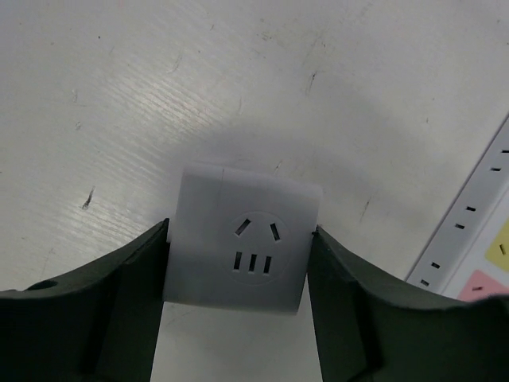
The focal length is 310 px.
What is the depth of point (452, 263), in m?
0.187
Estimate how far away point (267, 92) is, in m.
0.179
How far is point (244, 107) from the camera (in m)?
0.178
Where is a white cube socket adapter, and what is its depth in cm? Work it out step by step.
Position in the image: (242, 243)
Edge pixels: (169, 228), (308, 257)
Size in the image = √((308 − 169)² + (257 − 228)²) = 142 px
True size ≈ 5.9 cm
Depth = focal length × true size / size in the image = 310 × 5.9 / 142 = 12.9 cm
